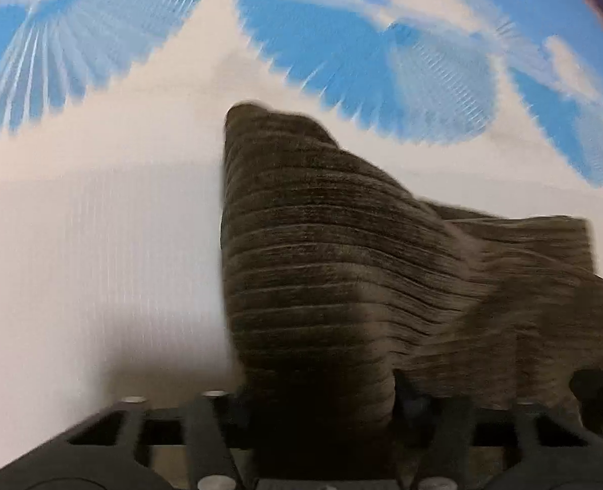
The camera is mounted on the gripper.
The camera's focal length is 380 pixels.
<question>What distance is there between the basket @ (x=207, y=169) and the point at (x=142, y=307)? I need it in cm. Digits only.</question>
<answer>can't see any basket</answer>
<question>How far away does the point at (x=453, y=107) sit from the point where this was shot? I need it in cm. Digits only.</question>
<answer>28.1</answer>
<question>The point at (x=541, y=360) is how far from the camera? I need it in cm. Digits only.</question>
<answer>16.4</answer>
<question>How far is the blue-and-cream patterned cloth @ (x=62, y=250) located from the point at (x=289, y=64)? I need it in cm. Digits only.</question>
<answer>18.1</answer>
